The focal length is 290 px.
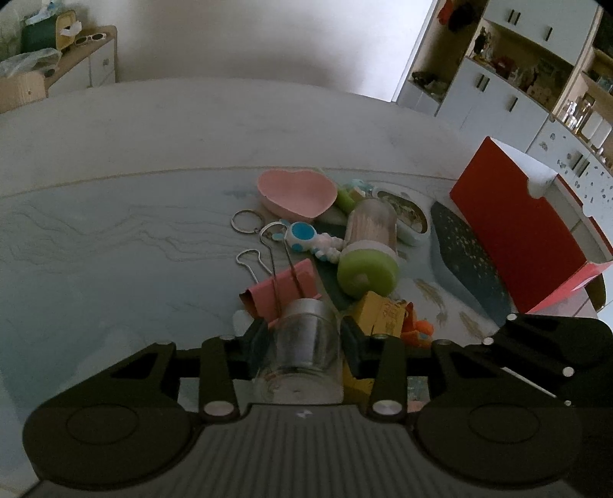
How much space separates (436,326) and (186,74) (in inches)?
44.18

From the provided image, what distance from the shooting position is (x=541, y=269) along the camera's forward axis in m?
0.23

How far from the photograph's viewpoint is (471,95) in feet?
5.97

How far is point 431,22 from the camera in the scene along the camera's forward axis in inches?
74.68

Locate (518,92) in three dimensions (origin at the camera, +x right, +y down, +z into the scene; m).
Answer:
(1.564, -1.167, 1.411)

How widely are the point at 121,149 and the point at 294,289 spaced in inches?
9.59

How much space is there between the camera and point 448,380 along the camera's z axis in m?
0.07

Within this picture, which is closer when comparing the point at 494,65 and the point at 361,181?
the point at 361,181

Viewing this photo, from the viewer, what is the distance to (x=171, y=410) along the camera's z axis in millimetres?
55

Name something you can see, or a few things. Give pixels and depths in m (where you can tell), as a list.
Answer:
- open red box [517, 230]: 0.262 m
- side cabinet [77, 58]
- pink binder clip [284, 287]: 0.186 m
- small clear glass jar [303, 345]
- oval tin [406, 215]: 0.264 m
- pink heart-shaped dish [297, 190]: 0.252 m

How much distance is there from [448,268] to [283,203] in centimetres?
17.6

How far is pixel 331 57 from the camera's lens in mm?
982

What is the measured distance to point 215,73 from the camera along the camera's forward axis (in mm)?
901

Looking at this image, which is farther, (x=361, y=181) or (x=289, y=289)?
(x=361, y=181)

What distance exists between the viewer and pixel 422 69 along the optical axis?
2.34 metres

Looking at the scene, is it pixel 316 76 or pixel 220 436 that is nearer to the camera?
pixel 220 436

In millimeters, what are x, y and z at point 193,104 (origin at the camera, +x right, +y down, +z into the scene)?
(-156, -206, 340)

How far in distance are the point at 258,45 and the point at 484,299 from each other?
108.6 cm
